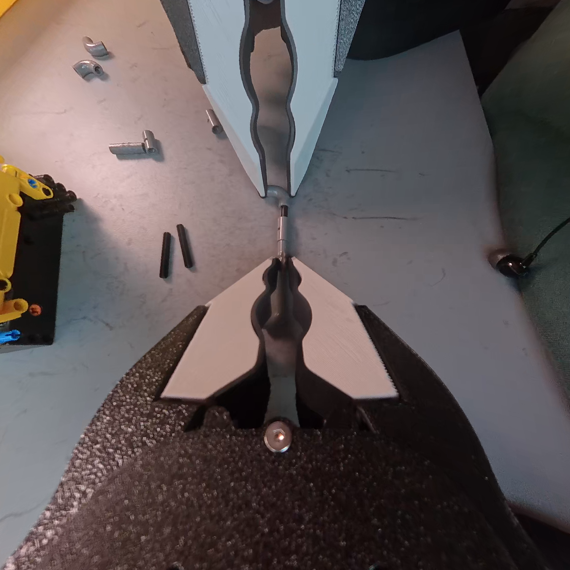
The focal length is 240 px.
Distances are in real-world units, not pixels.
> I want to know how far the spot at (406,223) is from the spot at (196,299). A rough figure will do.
15 cm
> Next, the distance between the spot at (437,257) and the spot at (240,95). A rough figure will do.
15 cm
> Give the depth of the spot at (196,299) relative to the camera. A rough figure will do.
15 cm
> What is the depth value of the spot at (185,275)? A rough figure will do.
16 cm
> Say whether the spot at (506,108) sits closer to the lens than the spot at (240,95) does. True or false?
false
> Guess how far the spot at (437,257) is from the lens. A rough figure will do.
15 cm
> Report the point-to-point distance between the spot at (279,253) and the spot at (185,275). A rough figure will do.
6 cm
